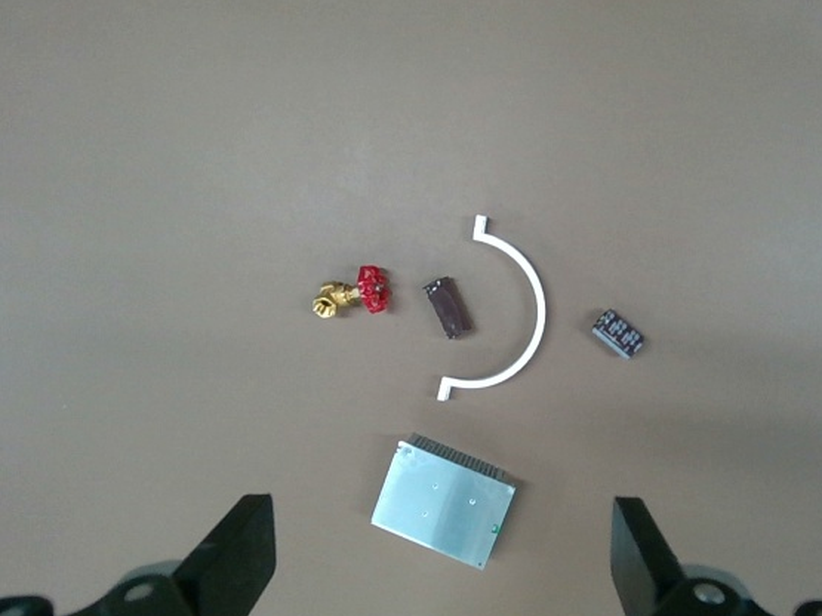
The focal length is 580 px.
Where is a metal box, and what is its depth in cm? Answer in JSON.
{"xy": [442, 502], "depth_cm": 60.1}
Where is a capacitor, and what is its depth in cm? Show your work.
Pixel: (448, 310)
Opposite edges: (436, 279), (464, 336)
Size in pixels = sqrt((464 - 436)^2 + (336 - 279)^2) = 64 px
Physical size: about 6.6 cm
Distance = focal length * physical size / size in pixels = 580 * 6.6 / 64 = 59.8 cm
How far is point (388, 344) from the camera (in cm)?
63.4
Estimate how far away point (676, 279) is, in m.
0.591
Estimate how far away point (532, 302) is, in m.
0.611
